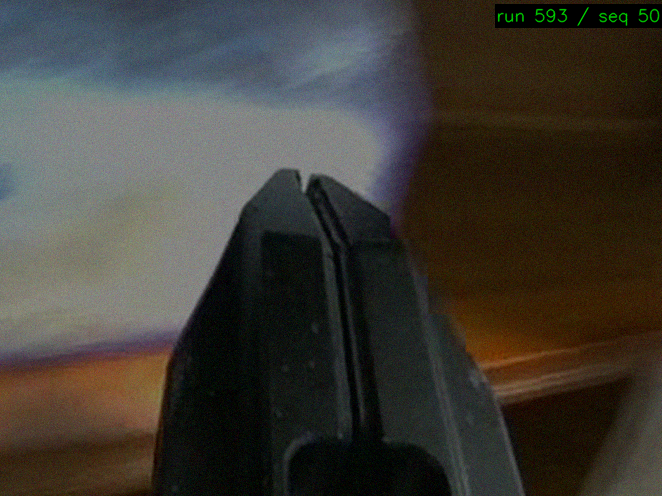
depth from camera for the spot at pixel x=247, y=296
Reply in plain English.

The estimated depth of the spot at pixel x=247, y=296 from the camera is 0.083 metres.

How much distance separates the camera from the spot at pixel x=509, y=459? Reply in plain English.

The depth at the spot at pixel x=509, y=459 is 0.075 metres.

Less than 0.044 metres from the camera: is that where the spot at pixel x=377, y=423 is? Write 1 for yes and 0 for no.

0

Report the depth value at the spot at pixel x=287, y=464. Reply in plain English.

Measured from the camera, the spot at pixel x=287, y=464 is 0.068 metres away.

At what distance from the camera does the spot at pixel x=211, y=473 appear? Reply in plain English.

From the viewpoint of this photo, the spot at pixel x=211, y=473 is 0.072 metres away.

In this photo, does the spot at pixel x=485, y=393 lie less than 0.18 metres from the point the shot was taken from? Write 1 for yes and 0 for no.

1

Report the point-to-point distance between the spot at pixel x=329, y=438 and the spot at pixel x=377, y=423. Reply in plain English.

Taking depth into account, the spot at pixel x=329, y=438 and the spot at pixel x=377, y=423 are 0.004 metres apart.

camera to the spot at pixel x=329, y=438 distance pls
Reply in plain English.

As far as I can tell, the spot at pixel x=329, y=438 is 0.070 metres from the camera.

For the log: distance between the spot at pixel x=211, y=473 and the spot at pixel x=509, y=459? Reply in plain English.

The 3D distance between the spot at pixel x=211, y=473 and the spot at pixel x=509, y=459 comes to 0.023 metres.

